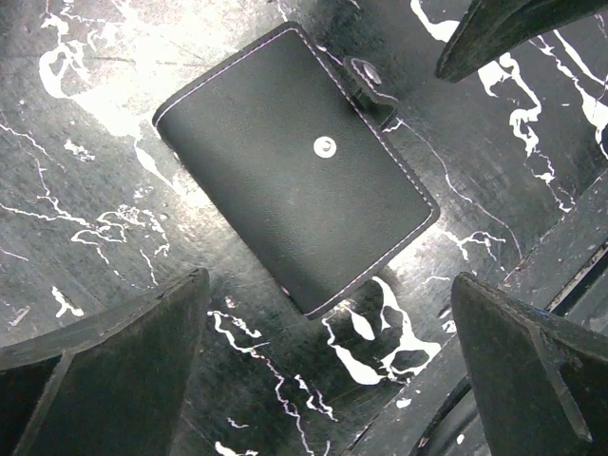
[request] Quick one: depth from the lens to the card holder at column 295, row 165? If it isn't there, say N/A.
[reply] Depth: 16.6 cm.
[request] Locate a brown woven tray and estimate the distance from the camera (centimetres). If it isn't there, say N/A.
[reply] N/A
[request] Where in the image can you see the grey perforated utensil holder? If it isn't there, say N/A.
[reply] N/A
